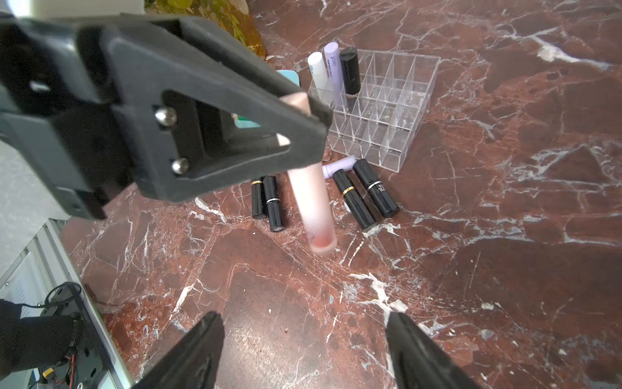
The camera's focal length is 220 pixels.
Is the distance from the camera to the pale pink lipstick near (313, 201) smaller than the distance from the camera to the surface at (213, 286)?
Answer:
Yes
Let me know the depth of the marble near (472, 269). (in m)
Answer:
0.216 metres
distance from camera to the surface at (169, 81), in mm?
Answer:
76 millimetres
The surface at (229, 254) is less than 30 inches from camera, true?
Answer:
Yes
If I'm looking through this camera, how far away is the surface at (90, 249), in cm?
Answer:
42.6 centimetres
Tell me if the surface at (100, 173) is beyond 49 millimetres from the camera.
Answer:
Yes
